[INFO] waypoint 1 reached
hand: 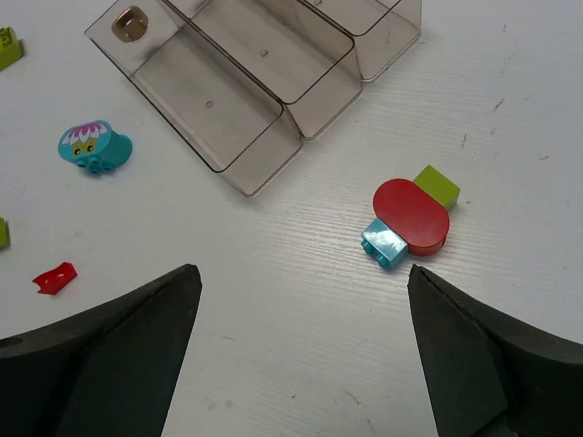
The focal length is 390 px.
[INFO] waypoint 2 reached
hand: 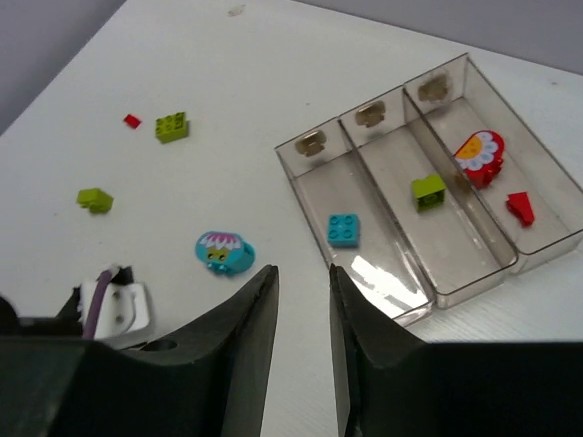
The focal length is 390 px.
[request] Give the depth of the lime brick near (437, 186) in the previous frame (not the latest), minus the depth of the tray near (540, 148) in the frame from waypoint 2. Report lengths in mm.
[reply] -74 mm
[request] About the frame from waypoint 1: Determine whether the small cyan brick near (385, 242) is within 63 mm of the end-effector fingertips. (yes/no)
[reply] no
